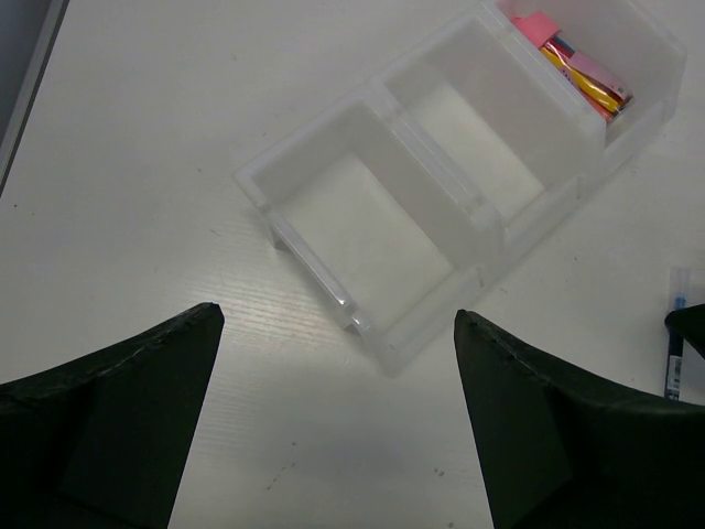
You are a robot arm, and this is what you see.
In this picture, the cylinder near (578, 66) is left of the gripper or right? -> right
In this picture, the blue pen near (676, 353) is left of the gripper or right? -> right
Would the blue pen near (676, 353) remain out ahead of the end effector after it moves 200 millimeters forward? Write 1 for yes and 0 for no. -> 0
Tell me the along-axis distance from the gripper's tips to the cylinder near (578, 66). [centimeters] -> 30.3
